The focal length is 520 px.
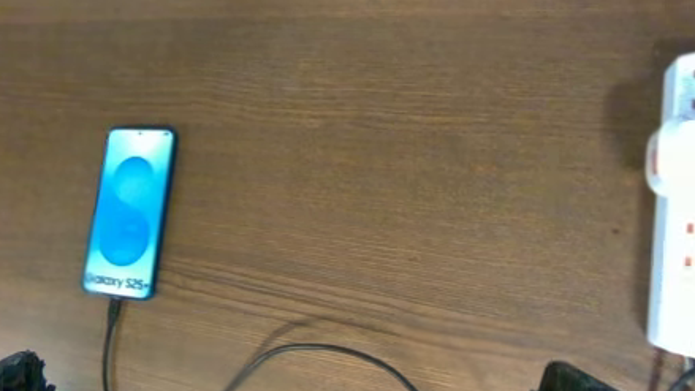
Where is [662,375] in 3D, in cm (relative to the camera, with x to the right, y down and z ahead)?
(21.3, 12.3, 37.1)

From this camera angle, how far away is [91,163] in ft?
1.586

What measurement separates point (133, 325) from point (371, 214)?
0.234 metres

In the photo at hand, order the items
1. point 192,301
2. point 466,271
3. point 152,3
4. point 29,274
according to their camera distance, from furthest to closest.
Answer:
point 152,3 > point 29,274 > point 192,301 > point 466,271

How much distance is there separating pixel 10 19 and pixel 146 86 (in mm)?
208

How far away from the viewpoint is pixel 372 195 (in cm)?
42.9

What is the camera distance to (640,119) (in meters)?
0.406

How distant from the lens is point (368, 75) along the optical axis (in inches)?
17.73

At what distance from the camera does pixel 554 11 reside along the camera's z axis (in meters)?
0.433

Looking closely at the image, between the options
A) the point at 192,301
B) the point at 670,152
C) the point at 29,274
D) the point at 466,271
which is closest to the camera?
the point at 670,152

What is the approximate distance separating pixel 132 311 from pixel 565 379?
1.416 ft

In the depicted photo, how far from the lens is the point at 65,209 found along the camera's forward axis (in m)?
0.479

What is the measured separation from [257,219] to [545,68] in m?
0.265

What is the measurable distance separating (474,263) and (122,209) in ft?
1.022

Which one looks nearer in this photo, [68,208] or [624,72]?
[624,72]

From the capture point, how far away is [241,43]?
0.479 m

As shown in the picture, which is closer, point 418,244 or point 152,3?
point 418,244

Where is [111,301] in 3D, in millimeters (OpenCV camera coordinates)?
(-217, 98, 452)

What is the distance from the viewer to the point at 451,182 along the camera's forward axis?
0.421 m

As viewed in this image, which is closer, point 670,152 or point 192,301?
point 670,152

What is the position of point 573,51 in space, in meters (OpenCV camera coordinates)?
(0.177, -0.114, 0.424)

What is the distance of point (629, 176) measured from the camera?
1.311 ft

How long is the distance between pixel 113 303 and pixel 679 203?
1.490 feet
